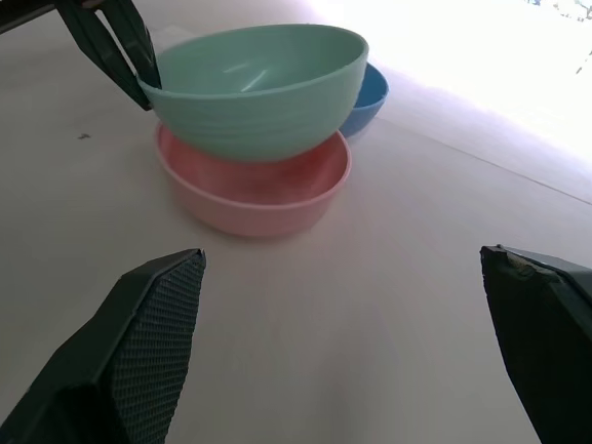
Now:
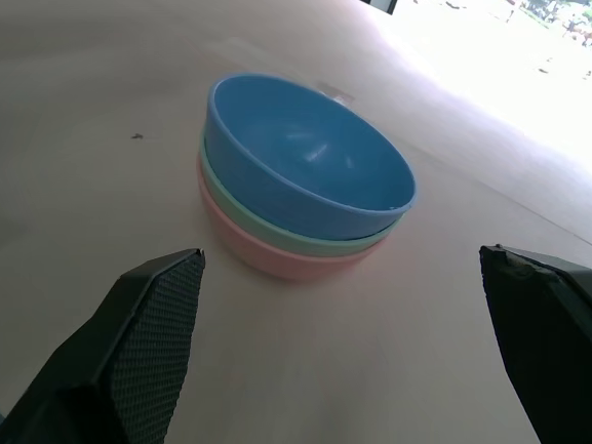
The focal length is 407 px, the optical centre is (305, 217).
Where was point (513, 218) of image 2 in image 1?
[463, 168]
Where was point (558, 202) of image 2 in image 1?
[504, 147]
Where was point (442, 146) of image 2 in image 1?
[389, 108]
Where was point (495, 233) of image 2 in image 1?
[447, 183]
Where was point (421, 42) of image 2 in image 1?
[359, 11]
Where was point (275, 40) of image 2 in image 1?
[212, 25]
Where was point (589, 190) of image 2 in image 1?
[532, 132]
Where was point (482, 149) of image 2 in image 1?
[428, 106]
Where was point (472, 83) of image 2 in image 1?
[413, 45]
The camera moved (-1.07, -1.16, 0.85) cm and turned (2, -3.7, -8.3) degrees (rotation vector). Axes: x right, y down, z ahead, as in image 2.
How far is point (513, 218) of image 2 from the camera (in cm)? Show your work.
In image 1: (463, 168)
Lens distortion: small
With the camera's turn undone = (463, 168) rotated by (-2, 3.7, 8.3) degrees = (498, 207)
Shift in x = 498 - 513 = -15 px
Pixels from centre = 498 - 305 = 193 px
Depth = (focal length * move right - pixels from centre * move ahead) / shift = (407 * (-1.07) - 193 * 0.85) / (-15) = (-435.49 - 164.05) / (-15) = -599.54 / (-15) = 40.0 cm
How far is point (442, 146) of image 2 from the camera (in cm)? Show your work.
In image 1: (389, 108)
Lens distortion: small
With the camera's turn undone = (389, 108) rotated by (-2, 3.7, 8.3) degrees = (430, 137)
Shift in x = 430 - 442 = -12 px
Pixels from centre = 430 - 305 = 125 px
Depth = (focal length * move right - pixels from centre * move ahead) / shift = (407 * (-1.07) - 125 * 0.85) / (-12) = (-435.49 - 106.25) / (-12) = -541.74 / (-12) = 45.1 cm
